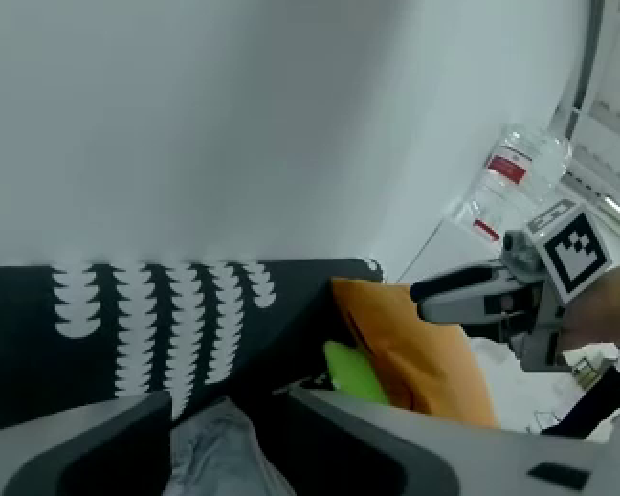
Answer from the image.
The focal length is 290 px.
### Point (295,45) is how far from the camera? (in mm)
around 283 mm

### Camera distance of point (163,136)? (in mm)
around 245 mm

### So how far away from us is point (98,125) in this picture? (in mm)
around 194 mm

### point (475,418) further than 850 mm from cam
no

